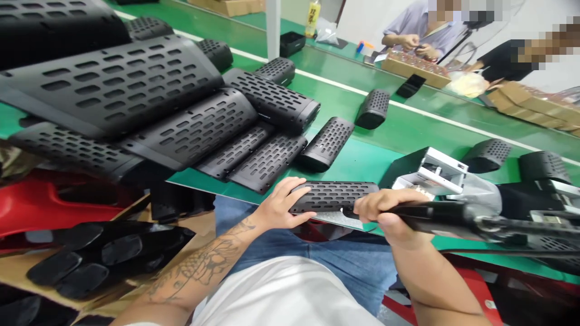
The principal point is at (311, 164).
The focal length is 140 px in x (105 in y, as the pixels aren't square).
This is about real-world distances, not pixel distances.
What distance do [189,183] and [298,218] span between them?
312 mm

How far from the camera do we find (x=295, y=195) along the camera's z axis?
289 mm

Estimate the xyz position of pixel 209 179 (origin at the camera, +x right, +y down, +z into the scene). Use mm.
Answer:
(-271, 52, 380)

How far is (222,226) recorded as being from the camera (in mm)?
417

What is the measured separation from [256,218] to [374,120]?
1.919 ft

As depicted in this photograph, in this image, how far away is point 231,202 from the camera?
1.452 ft

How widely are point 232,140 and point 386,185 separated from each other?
480 mm

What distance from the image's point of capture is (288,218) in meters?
0.30

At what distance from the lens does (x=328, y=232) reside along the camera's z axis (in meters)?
1.02

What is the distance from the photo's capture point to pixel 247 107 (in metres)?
0.30

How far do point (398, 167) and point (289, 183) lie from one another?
0.41 meters

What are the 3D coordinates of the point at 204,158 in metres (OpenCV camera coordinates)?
(-0.223, -0.018, 0.296)

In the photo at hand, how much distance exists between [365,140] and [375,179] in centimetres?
22.1

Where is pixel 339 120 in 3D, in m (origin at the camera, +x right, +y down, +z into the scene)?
(0.087, -0.186, 0.449)

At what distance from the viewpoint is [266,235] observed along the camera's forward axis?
17.83 inches

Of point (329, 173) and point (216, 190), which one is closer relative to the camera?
point (216, 190)

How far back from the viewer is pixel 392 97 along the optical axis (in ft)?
2.88

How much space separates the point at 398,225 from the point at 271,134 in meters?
0.37

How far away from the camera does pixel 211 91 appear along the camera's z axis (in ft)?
0.87
